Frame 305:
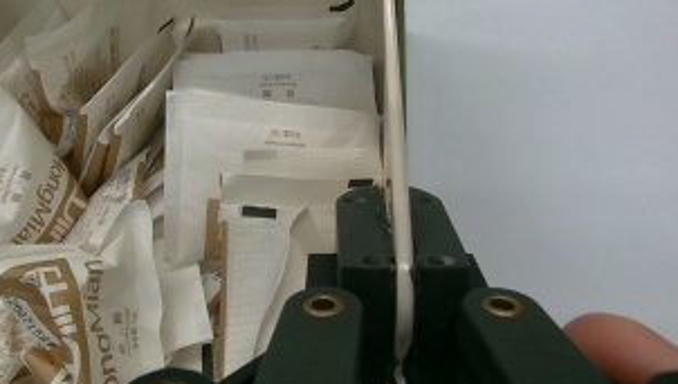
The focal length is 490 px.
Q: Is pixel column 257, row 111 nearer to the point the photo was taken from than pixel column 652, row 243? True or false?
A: true
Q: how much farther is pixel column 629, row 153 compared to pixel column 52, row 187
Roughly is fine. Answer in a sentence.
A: My estimate is 6 cm.
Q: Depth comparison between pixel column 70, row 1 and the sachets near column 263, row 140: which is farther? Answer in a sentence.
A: Pixel column 70, row 1 is the more distant one.
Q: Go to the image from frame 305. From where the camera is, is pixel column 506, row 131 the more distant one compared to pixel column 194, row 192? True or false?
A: true
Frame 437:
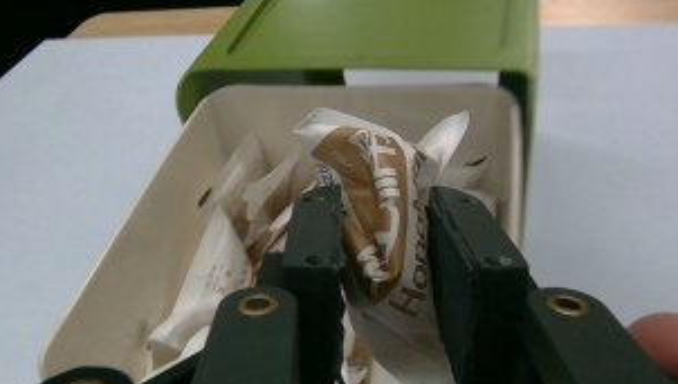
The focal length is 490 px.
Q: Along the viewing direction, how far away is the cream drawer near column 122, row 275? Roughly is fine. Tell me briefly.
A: 17 cm, roughly.
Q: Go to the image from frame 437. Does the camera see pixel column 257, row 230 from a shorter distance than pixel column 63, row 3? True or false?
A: true
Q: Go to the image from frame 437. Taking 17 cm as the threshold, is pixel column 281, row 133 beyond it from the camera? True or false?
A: true
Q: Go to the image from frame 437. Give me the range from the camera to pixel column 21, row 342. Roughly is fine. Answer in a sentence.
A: Pixel column 21, row 342 sits about 29 cm away.
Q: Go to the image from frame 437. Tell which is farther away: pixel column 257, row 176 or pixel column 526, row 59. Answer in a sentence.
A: It would be pixel column 257, row 176.
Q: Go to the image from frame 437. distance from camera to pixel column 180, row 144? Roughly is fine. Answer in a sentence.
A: I'd say 20 cm.
